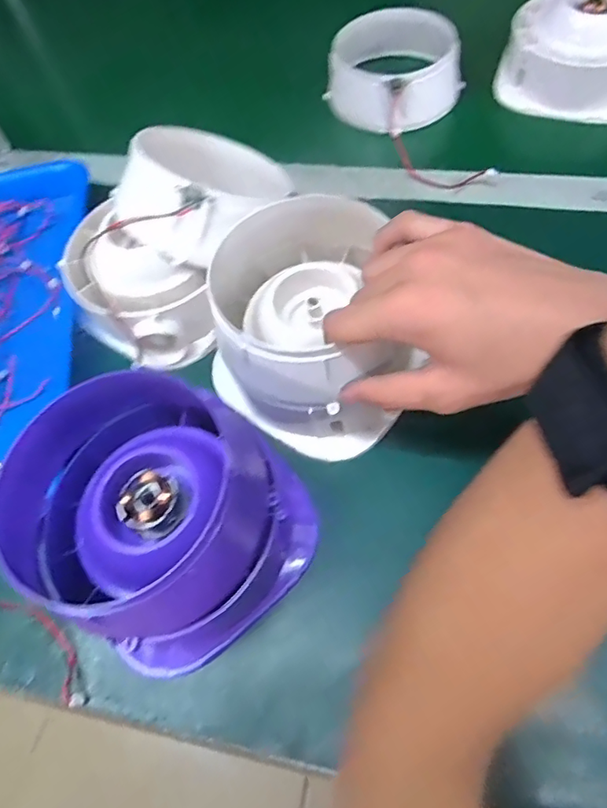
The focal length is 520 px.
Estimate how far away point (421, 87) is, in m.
0.461
